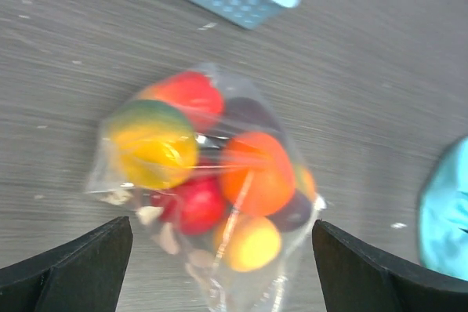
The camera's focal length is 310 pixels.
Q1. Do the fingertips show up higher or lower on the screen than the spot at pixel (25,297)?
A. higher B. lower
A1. A

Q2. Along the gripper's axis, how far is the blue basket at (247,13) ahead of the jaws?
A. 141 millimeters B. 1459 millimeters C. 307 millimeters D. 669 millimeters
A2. C

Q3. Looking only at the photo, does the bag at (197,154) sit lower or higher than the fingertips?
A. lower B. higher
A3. B

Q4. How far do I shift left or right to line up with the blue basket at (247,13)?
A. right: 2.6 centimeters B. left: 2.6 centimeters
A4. A

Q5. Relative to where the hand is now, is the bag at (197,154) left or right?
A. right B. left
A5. B

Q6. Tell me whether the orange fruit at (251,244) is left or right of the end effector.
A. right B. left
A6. A

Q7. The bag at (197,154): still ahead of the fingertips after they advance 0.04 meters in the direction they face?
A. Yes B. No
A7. A

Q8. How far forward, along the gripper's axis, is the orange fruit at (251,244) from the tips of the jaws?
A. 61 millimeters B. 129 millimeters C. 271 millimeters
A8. A

